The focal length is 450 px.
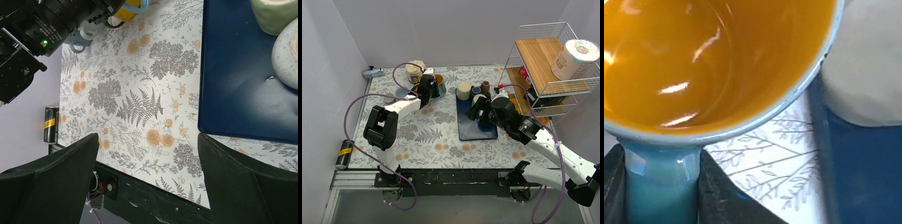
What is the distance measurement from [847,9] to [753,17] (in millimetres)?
117

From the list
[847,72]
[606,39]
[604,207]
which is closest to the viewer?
[604,207]

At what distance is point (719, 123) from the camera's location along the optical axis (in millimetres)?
107

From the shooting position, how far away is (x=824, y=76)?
27.2 cm

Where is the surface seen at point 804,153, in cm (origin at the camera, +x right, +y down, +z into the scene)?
(3.0, 2.5, 28.0)

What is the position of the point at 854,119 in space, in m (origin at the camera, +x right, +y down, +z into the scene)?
(0.058, 0.004, 0.280)

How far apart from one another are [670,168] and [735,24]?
6.5 cm

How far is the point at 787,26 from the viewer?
0.430 ft

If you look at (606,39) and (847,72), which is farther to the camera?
(847,72)

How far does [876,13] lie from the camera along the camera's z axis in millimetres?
229

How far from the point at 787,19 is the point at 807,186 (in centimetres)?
16.4

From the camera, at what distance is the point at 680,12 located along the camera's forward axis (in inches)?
6.12

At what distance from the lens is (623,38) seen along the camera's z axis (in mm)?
146

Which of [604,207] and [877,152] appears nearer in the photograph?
[604,207]

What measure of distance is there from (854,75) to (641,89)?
0.138 metres

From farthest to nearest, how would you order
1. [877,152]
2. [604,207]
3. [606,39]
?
[877,152] → [606,39] → [604,207]

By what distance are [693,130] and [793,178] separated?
18.1 cm

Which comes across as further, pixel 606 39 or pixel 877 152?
pixel 877 152

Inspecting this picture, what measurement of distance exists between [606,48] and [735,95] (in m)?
0.046

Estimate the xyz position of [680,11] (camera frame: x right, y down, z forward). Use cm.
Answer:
(-2.6, -3.6, 15.6)

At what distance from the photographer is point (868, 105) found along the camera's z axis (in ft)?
0.842

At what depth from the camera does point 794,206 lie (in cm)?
27.4

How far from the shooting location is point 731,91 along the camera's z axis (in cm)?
14.9
